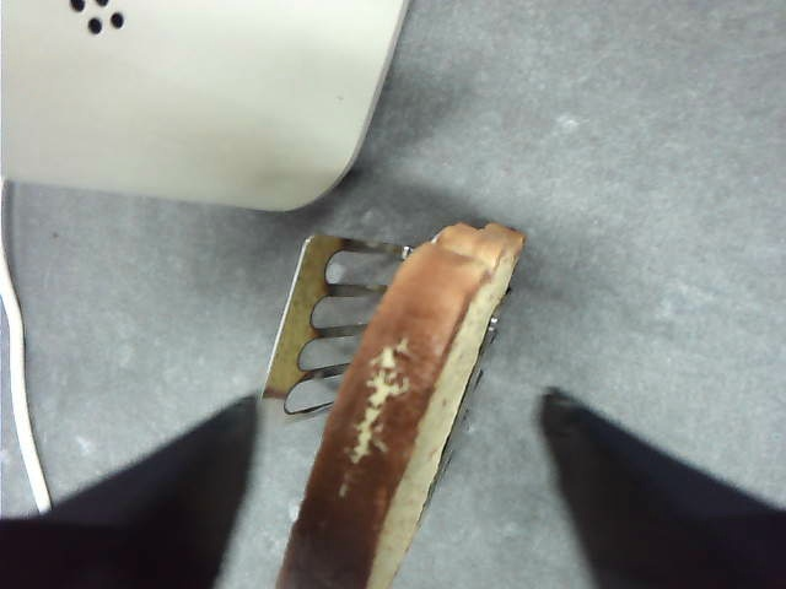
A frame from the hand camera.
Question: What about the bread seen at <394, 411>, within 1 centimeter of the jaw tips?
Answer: No.

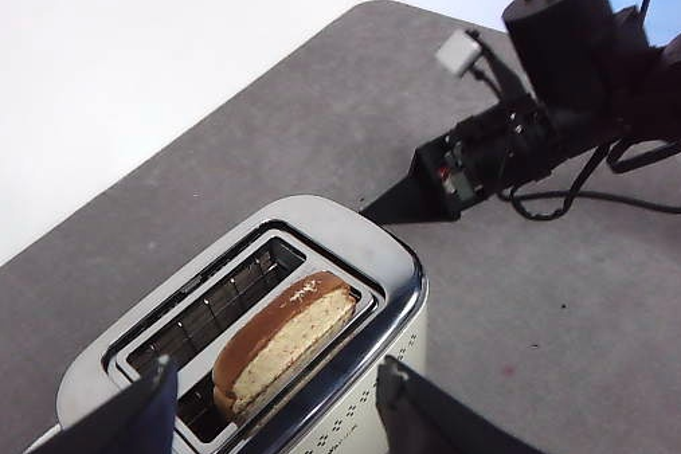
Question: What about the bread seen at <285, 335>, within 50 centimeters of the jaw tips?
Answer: Yes.

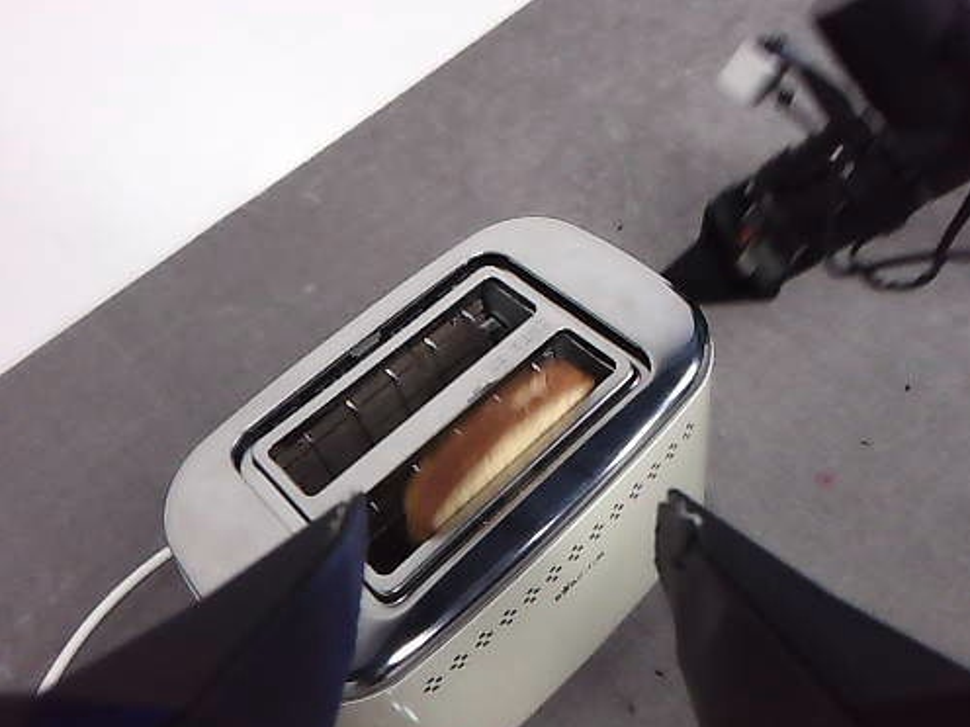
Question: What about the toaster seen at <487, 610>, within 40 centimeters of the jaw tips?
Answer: Yes.

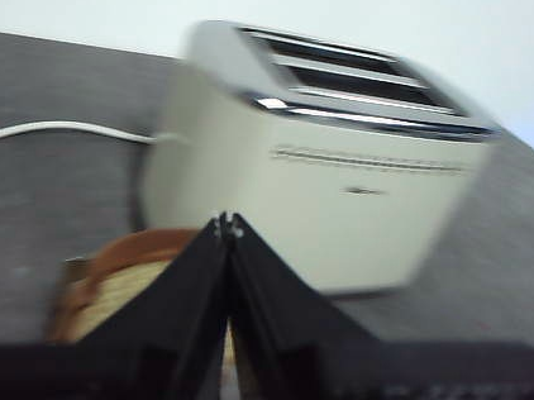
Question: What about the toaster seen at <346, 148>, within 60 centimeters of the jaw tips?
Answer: Yes.

